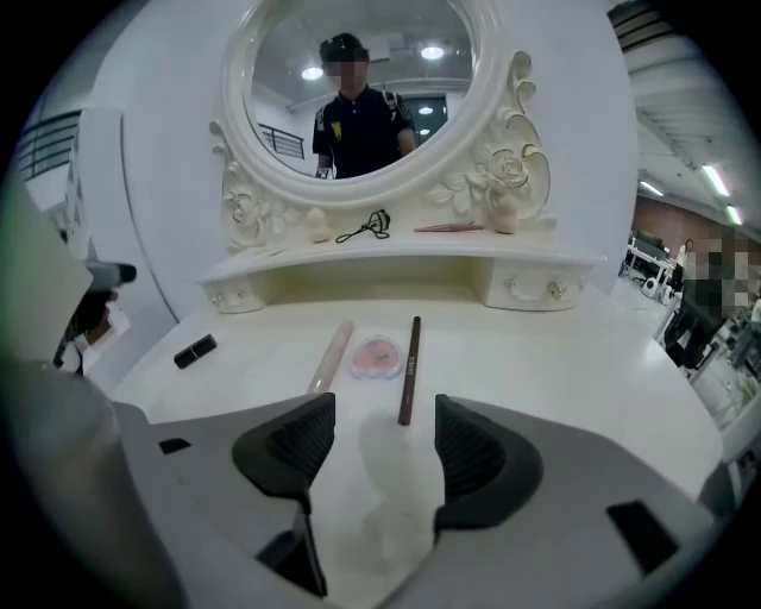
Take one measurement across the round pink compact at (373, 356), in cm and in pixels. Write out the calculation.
Physical span ≈ 4.9 cm
Opposite edges: (353, 356), (401, 358)
Apparent span = √((401 − 353)² + (358 − 356)²) = 48 px
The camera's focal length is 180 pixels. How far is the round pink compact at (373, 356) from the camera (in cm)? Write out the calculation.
Distance = focal length × physical span ÷ apparent span = 180 × 4.9 ÷ 48 = 18.4 cm
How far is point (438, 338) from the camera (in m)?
0.196
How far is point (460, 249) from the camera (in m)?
0.186
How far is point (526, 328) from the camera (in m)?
0.185
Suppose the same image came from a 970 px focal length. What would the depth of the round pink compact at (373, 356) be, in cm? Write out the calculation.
Distance = focal length × physical span ÷ apparent span = 970 × 4.9 ÷ 48 = 99.0 cm
